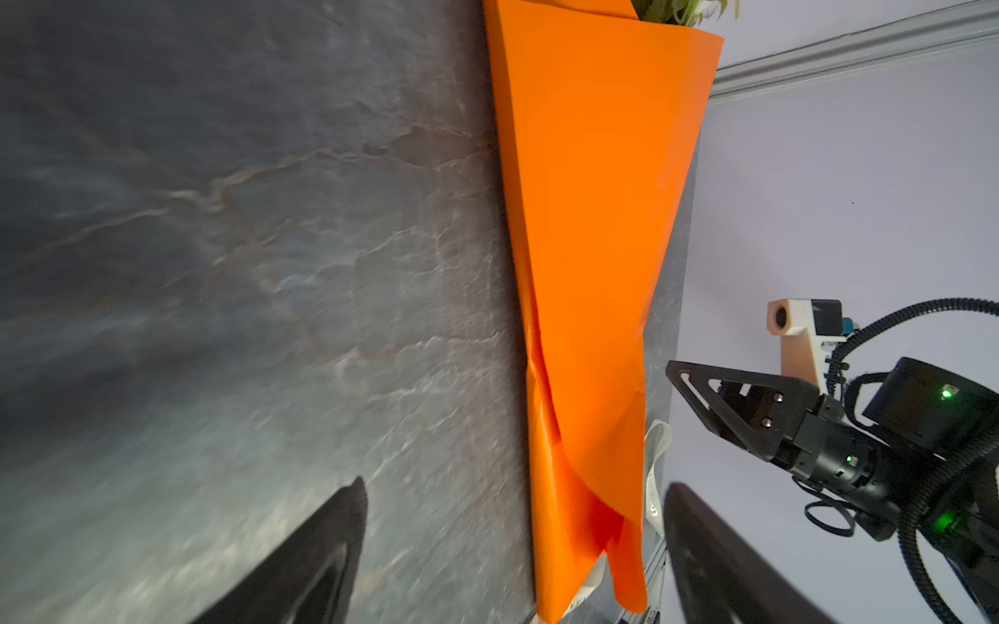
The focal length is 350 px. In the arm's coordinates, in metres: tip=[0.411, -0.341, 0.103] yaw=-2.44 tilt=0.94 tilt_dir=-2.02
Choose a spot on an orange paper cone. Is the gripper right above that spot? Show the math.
Orange paper cone: at (601, 81)
Going straight down, the gripper lands at: (348, 423)
Gap right in the image ≈ 0.117 m
Gap up in the image ≈ 0.147 m
Image right, in the arm's axes = (cos(yaw), sin(yaw)) = (cos(-2.44), sin(-2.44)) = (-0.764, -0.645)
Image up, in the arm's axes = (-sin(yaw), cos(yaw)) = (0.645, -0.764)
Move = gap right × image right + gap up × image up = 0.117 × (-0.764, -0.645) + 0.147 × (0.645, -0.764) = (0.005, -0.188) m
Goal = tip + move = (0.411, -0.341) + (0.005, -0.188) = (0.416, -0.529) m
Distance to move = √(0.005² + (-0.188)²) = 0.188 m
Lined up (within 0.02 m)? 0.188 ≥ 0.02, so no
